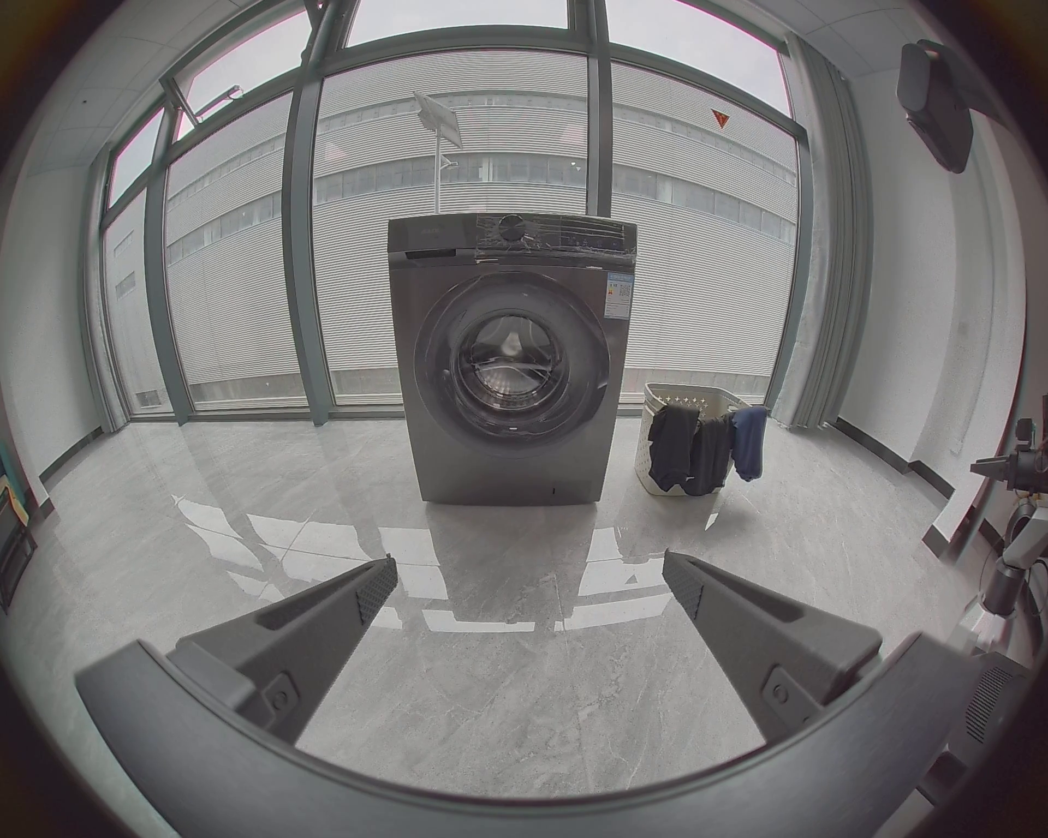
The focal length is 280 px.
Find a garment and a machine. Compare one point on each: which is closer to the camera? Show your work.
Garment: pixel (711, 446), depth ≈ 78.9 cm
Machine: pixel (511, 310), depth ≈ 63.1 cm
Depths: 63.1 < 78.9
Answer: machine
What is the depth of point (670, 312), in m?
1.409
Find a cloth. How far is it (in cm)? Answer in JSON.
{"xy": [748, 449], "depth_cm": 78.1}
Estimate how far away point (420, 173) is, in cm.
102.1
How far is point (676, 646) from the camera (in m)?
0.475
